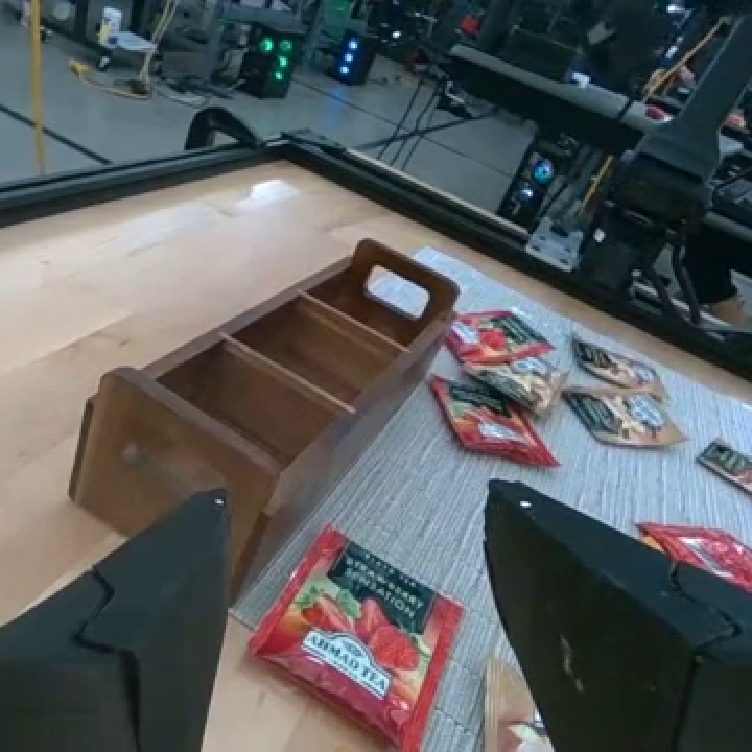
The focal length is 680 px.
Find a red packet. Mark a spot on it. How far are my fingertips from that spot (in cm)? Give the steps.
Where the fingertips would meet: pixel (352, 501), depth: about 11.0 cm
Red packet: pixel (360, 625), depth: about 25.0 cm
Forward = object depth - fingertip depth = 25.0 - 11.0 = 14.0 cm
Right of the fingertips: about 1.6 cm
Down from the fingertips: about 7.1 cm
Distance = sqrt(forward^2 + right^2 + down^2) = sqrt(14.0^2 + 1.6^2 + 7.1^2) = 15.8 cm
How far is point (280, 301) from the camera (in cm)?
34.6
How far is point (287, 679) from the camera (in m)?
0.23
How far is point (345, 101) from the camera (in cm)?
437.0
